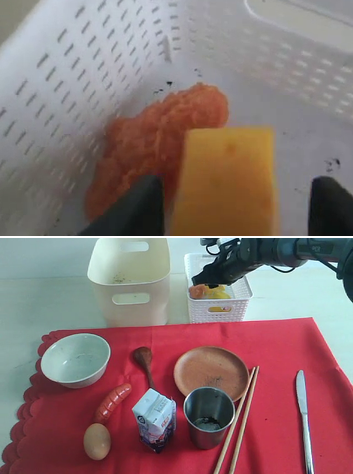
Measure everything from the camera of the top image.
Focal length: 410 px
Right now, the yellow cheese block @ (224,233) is 1 cm from the gripper tips.
